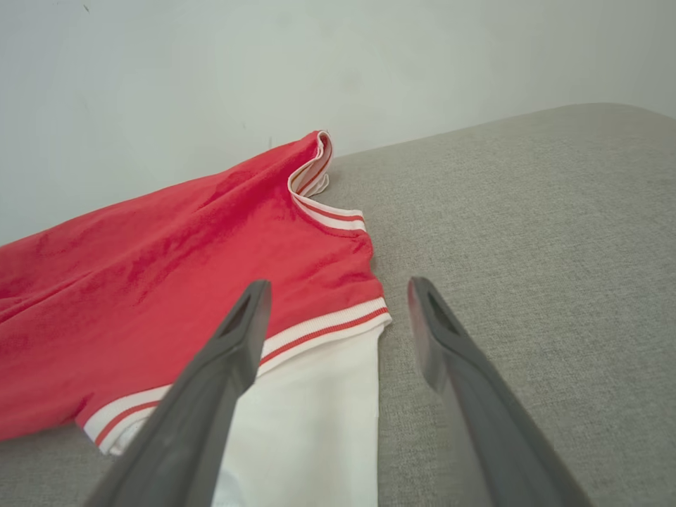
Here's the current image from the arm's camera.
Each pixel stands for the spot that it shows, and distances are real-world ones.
The vector from the spot at pixel (8,417) to the spot at pixel (47,164) has a length of 619 mm.
The vector from the spot at pixel (204,90) to the spot at pixel (646,149) has a length of 581 mm.
The vector from the spot at pixel (288,413) to the spot at pixel (169,160) has a length of 598 mm.
The camera depth at the spot at pixel (47,164) is 636 mm.
Comparing the spot at pixel (169,160) and the spot at pixel (288,413), the more distant object is the spot at pixel (169,160).
Looking through the camera, the spot at pixel (646,149) is about 283 mm away.
